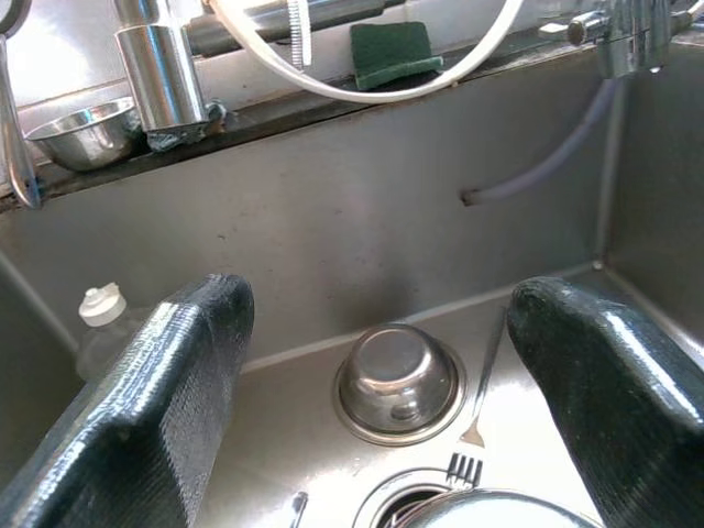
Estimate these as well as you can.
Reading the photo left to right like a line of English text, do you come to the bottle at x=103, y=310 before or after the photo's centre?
before
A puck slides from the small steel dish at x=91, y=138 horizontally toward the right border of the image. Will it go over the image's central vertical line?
yes
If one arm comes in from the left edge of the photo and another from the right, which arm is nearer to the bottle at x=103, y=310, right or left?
left
